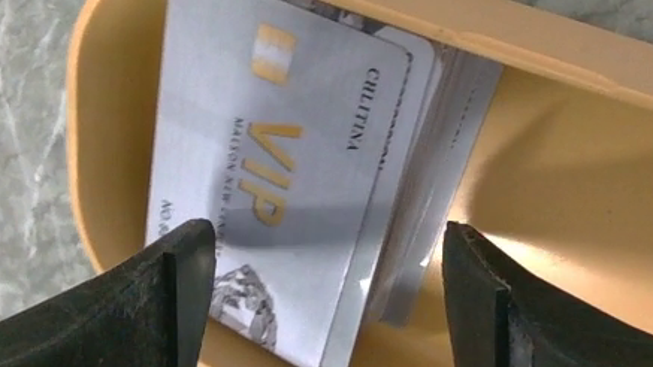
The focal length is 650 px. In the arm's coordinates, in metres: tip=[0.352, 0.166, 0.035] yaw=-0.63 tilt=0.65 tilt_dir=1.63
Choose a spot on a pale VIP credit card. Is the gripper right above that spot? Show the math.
Pale VIP credit card: pixel (281, 82)
Spot straight below the gripper: (327, 239)
Gap right in the picture ≈ -0.005 m
Gap up in the picture ≈ 0.038 m
Picture right, in the arm's axes = (cos(yaw), sin(yaw)) = (cos(-0.63), sin(-0.63)) = (0.808, -0.589)
Picture up, in the arm's axes = (-sin(yaw), cos(yaw)) = (0.589, 0.808)
Move = gap right × picture right + gap up × picture up = -0.005 × (0.808, -0.589) + 0.038 × (0.589, 0.808) = (0.018, 0.034) m
New position = tip + move = (0.352, 0.166) + (0.018, 0.034) = (0.370, 0.200) m
Distance to move = √(0.018² + 0.034²) = 0.038 m
Lined up (within 0.02 m)? 0.038 ≥ 0.02, so no
